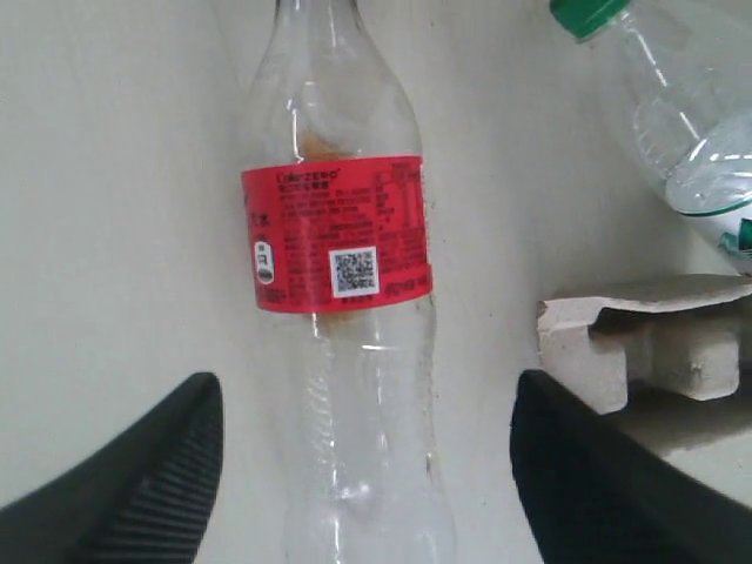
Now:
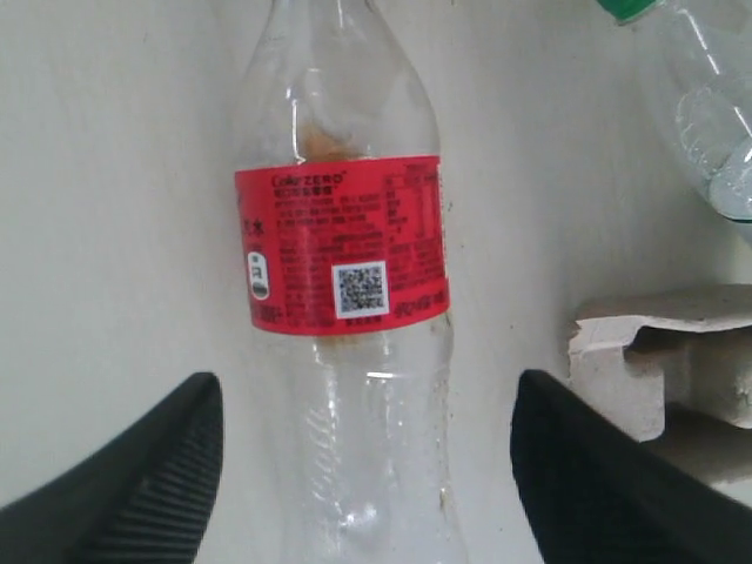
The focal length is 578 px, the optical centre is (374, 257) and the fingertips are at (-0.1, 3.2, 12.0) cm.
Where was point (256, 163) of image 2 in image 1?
[262, 164]
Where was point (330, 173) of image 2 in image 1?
[327, 170]
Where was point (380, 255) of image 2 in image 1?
[370, 242]
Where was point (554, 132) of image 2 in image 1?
[524, 137]
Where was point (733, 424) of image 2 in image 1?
[690, 397]
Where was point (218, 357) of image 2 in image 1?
[225, 344]
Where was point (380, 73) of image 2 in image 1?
[368, 86]
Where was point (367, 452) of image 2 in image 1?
[361, 420]
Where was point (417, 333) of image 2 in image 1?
[404, 310]
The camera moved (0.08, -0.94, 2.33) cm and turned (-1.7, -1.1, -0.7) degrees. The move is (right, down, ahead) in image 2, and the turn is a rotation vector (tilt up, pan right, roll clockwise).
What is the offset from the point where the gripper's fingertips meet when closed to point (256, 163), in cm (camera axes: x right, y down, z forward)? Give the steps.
In image 1: (262, 164)
Lens distortion: small
Without the rotation = (262, 164) rotated by (1.7, 1.1, 0.7) degrees = (274, 145)
Shift in x = 274 − 256 = 18 px
Pixels from centre = 274 − 374 = -100 px
Depth = (focal length × move right − pixels from centre × move ahead) ÷ shift = (578 × 0.08 − (-100) × 2.33) ÷ 18 = (46.24 − (-233)) ÷ 18 = 279.24 ÷ 18 = 15.5 cm
Right of the camera = (x − centre x) × depth ÷ focal length = (256 − 374) × 15.5 ÷ 578 = -3.2 cm
Down from the camera = (y − centre y) × depth ÷ focal length = (163 − 257) × 15.5 ÷ 578 = -2.5 cm
From the fingertips = (right, down, depth) − fingertips = (-3.2, -2.5, 15.5) − (-0.1, 3.2, 12.0) = (-3.1, -5.7, 3.5) cm
Between the fingers? no
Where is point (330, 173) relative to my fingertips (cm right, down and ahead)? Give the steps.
In image 1: (327, 170)
Lens distortion: small
Without the rotation = (327, 170) rotated by (1.7, 1.1, 0.7) degrees = (339, 152)
Shift in y = 152 − 173 = -21 px
Pixels from centre = 152 − 257 = -105 px
Depth = (focal length × move down − pixels from centre × move ahead) ÷ shift = (578 × (-0.94) − (-105) × 2.33) ÷ (-21) = (-543.32 − (-244.65)) ÷ (-21) = -298.67 ÷ (-21) = 14.2 cm
Right of the camera = (x − centre x) × depth ÷ focal length = (330 − 374) × 14.2 ÷ 578 = -1.1 cm
Down from the camera = (y − centre y) × depth ÷ focal length = (173 − 257) × 14.2 ÷ 578 = -2.1 cm
From the fingertips = (right, down, depth) − fingertips = (-1.1, -2.1, 14.2) − (-0.1, 3.2, 12.0) = (-1.0, -5.3, 2.2) cm
Between the fingers? no
